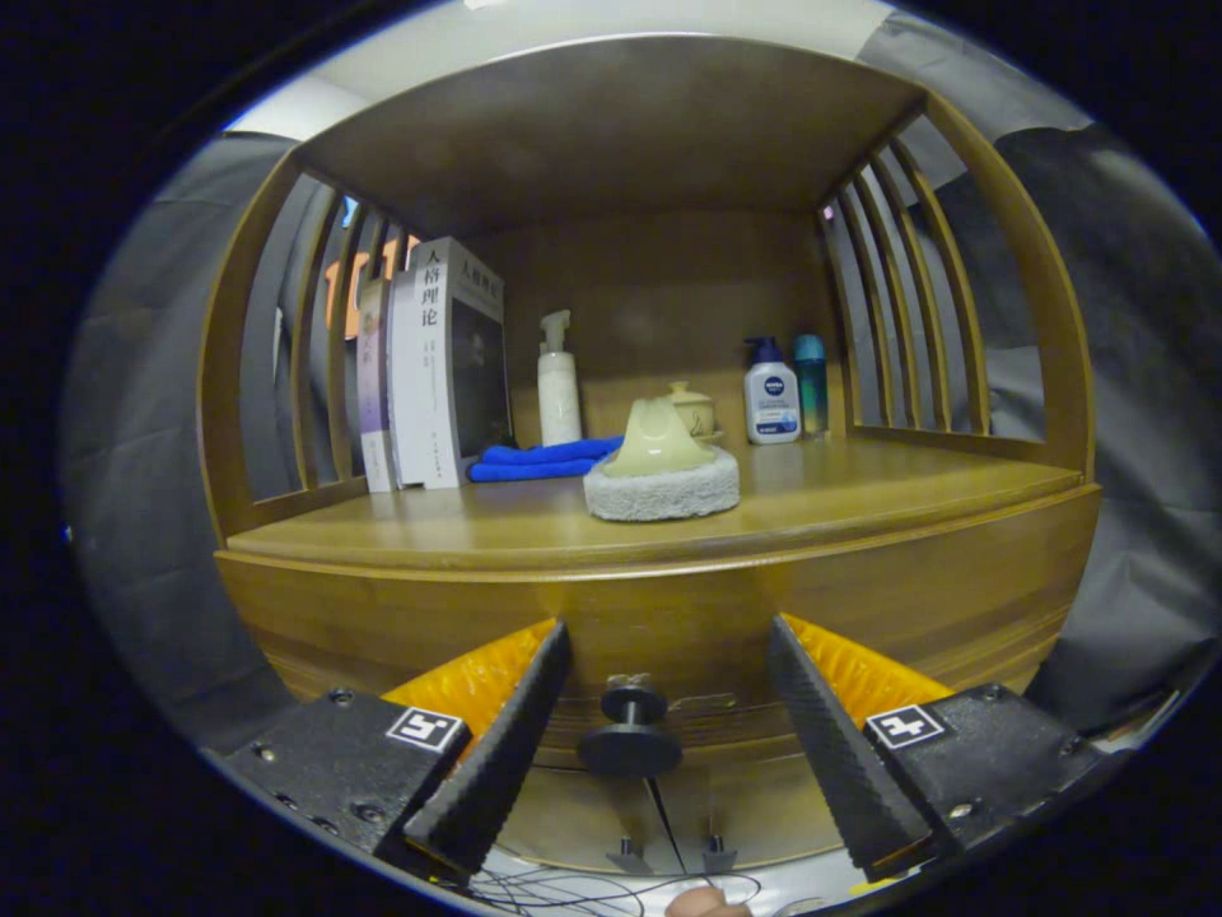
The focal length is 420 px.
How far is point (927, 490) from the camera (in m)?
0.173
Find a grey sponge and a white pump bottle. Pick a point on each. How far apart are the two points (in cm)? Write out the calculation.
Grey sponge: pixel (696, 492), depth ≈ 17.3 cm
White pump bottle: pixel (555, 364), depth ≈ 42.9 cm
Difference across the image ≈ 20.0 cm
Depth difference = 42.9 − 17.3 = 25.6 cm
Straight-line distance = √(difference across the image² + depth difference²) = √(20.0² + 25.6²) = 32.5 cm
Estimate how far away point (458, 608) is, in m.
0.139
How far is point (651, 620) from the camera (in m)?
0.140
